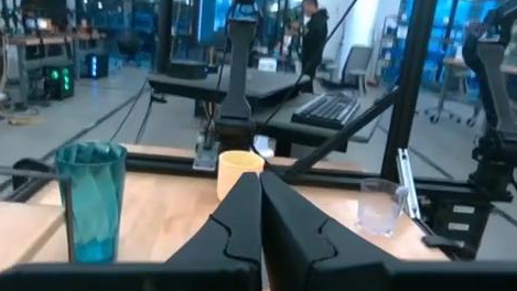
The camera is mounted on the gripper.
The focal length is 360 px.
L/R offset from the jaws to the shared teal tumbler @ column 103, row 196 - 0.167 m to the left
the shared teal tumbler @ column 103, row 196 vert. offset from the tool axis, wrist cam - 0.179 m down
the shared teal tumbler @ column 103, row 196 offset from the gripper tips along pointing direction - 0.296 m
